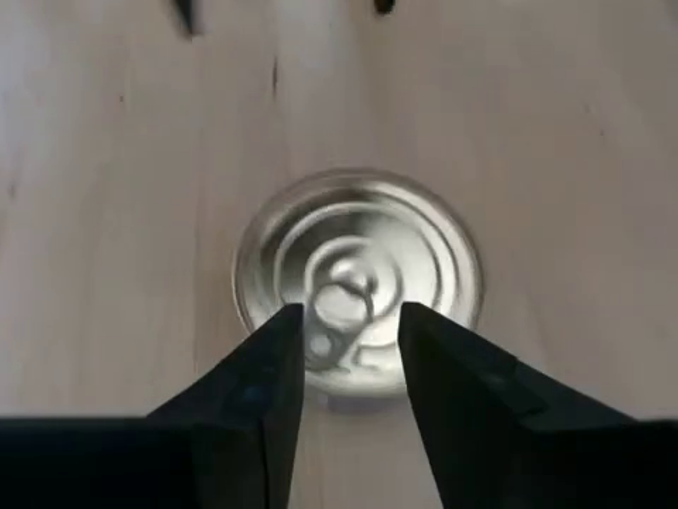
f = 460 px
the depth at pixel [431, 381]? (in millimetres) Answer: 86 millimetres
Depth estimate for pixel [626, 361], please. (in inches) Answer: 7.6 inches
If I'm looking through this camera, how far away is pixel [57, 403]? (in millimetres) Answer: 173 millimetres
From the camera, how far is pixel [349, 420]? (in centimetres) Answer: 17.6 centimetres
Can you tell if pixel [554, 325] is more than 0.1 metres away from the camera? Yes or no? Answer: Yes
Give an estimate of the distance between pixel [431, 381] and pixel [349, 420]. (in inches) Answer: 3.9 inches
